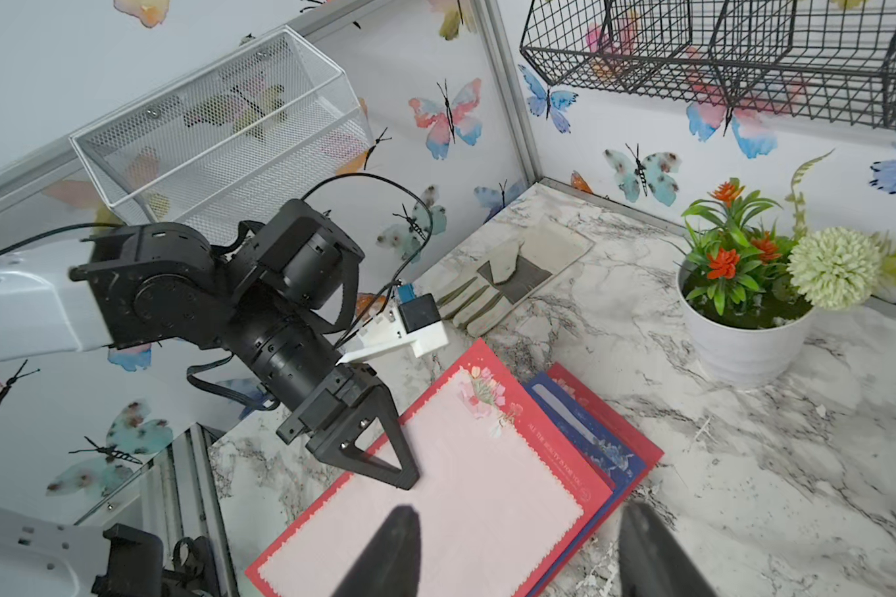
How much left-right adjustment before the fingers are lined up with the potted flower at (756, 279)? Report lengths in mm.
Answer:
221 right
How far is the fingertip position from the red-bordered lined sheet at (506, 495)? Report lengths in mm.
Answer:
269
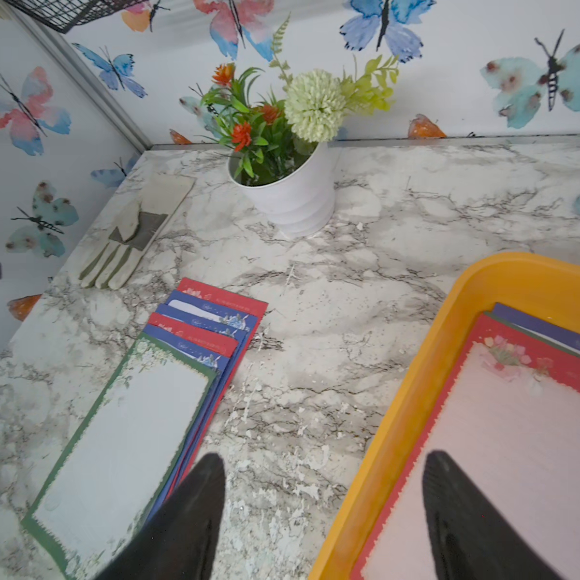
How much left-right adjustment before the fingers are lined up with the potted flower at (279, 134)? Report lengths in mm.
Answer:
43 left
